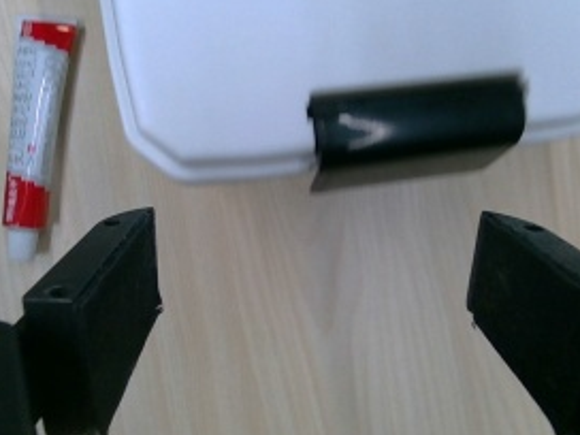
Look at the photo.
<question>Point to the tube.</question>
<answer>35,133</answer>
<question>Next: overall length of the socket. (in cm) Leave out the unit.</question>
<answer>Can't see any socket.</answer>
